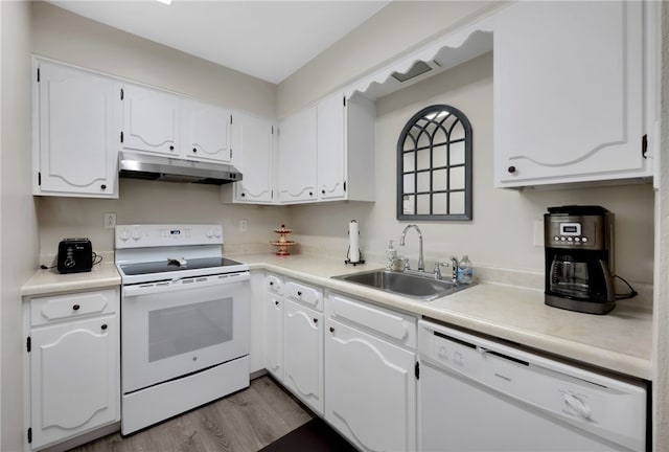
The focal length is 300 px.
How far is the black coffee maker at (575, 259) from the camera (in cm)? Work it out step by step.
Edges: (579, 205), (580, 312)
Physical size: about 38.7 cm
Apparent size = sqrt((580 - 579)^2 + (312 - 205)^2) = 107 px
Distance from the camera = focal length * physical size / apparent size = 300 * 38.7 / 107 = 108.5 cm
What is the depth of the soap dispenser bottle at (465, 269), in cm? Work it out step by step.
Edges: (465, 255), (465, 283)
Physical size: about 15.3 cm
Apparent size = 283 - 255 = 28 px
Distance from the camera = focal length * physical size / apparent size = 300 * 15.3 / 28 = 163.9 cm
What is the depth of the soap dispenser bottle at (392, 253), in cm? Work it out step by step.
Edges: (392, 240), (391, 270)
Physical size: about 20.1 cm
Apparent size = sqrt((392 - 391)^2 + (270 - 240)^2) = 30 px
Distance from the camera = focal length * physical size / apparent size = 300 * 20.1 / 30 = 201.0 cm
